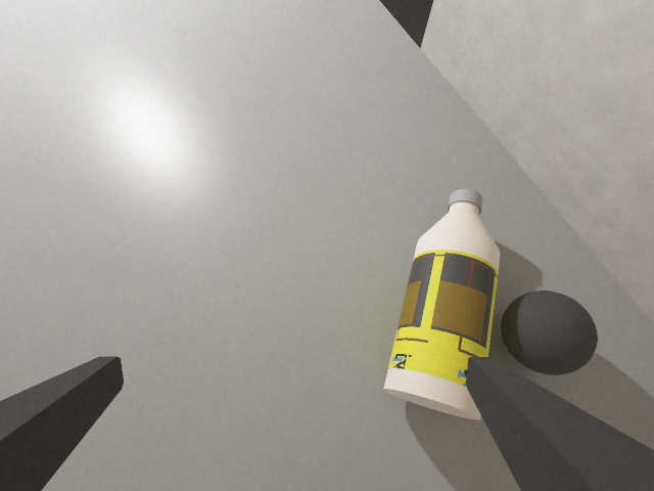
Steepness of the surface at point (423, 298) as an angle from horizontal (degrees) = 46
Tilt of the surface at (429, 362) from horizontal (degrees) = 23
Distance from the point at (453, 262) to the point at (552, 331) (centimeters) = 8.5
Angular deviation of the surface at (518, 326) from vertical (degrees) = 25
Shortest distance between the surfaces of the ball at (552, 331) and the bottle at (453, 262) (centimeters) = 1.3
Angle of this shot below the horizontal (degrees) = 65
